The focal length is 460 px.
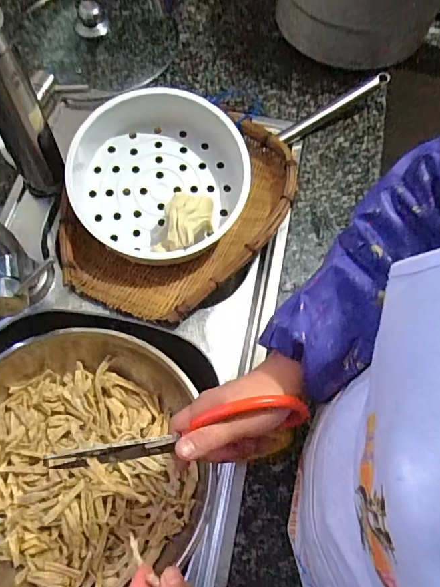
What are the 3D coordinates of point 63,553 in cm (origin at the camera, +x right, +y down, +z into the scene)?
(-17.1, 28.3, 46.9)

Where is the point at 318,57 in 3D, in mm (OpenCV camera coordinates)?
(148, -360, 742)

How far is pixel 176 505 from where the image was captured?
0.494 meters

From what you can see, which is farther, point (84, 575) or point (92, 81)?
point (92, 81)

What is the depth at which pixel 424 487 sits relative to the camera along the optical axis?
0.559 ft

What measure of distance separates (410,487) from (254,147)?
0.541m

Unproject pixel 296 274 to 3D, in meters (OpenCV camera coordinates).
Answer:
(0.091, -0.021, 0.577)

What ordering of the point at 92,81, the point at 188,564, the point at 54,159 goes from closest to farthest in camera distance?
1. the point at 188,564
2. the point at 54,159
3. the point at 92,81

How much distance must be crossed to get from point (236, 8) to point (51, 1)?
32.7 cm

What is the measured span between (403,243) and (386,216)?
0.029 metres

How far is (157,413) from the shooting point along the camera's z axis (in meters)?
0.567

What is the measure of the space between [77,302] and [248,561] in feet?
1.158

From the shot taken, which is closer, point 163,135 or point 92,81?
point 163,135

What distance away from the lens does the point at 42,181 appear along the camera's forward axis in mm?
605

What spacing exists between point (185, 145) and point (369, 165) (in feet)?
0.838

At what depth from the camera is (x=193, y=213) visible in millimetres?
576

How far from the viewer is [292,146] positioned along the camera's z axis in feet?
2.240

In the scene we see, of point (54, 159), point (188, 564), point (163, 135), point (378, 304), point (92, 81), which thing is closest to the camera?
point (378, 304)

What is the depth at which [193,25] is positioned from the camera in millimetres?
789

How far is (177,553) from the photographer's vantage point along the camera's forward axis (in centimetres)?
47.5

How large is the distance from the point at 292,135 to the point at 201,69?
0.190 meters

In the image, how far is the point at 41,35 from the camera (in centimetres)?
79.2
